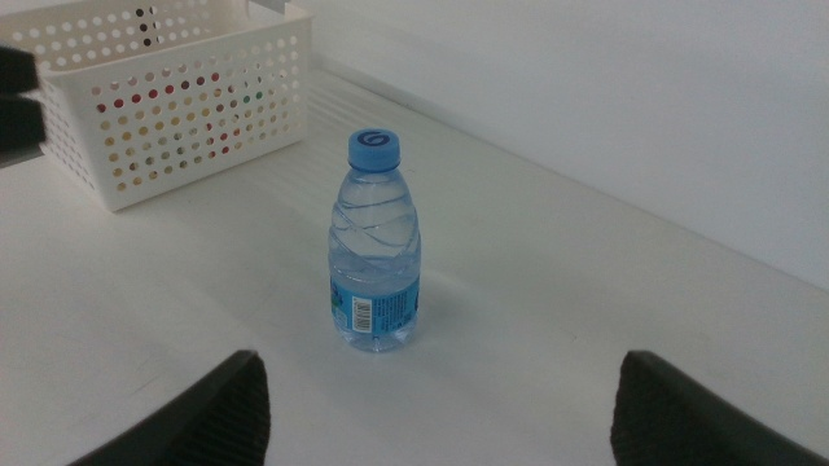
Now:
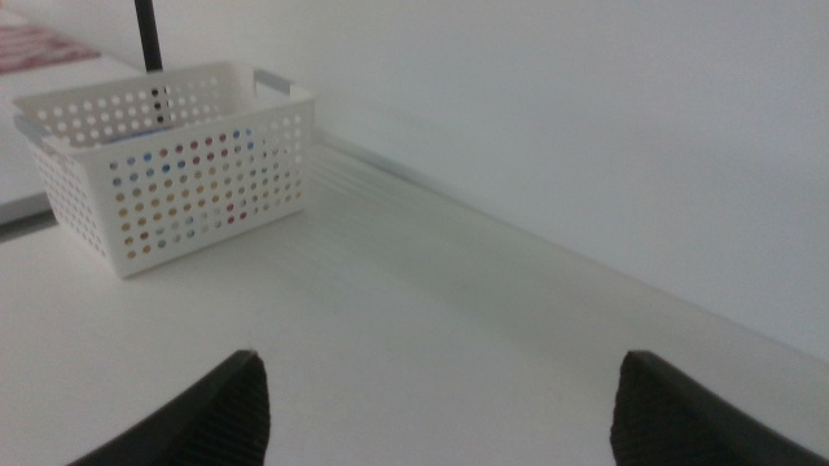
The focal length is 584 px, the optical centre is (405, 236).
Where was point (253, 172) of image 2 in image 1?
[247, 99]
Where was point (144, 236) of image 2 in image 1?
[133, 167]
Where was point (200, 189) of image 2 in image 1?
[190, 117]
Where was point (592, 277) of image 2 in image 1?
[605, 210]
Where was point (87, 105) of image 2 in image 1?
[66, 26]
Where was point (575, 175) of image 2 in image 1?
[592, 101]
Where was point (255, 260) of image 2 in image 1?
[252, 193]
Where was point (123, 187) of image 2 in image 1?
[108, 114]
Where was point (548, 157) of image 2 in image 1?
[563, 81]
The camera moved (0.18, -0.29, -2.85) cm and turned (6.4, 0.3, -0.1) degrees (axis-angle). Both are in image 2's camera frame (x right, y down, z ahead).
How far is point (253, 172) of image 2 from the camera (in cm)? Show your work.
In image 1: (247, 99)
Lens distortion: small
Corrected for the turn = (247, 99) rotated by (-6.4, -0.3, 0.1) degrees = (247, 166)
Disparity in x = 247 - 253 = -6 px, too small to triangulate
Estimated depth ~ 63.9 cm
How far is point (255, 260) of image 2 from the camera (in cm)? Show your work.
In image 1: (252, 193)
Lens distortion: small
Corrected for the turn = (252, 193) rotated by (-6.4, -0.3, 0.1) degrees = (249, 258)
Disparity in x = 249 - 255 = -6 px, too small to triangulate
Estimated depth ~ 62.6 cm
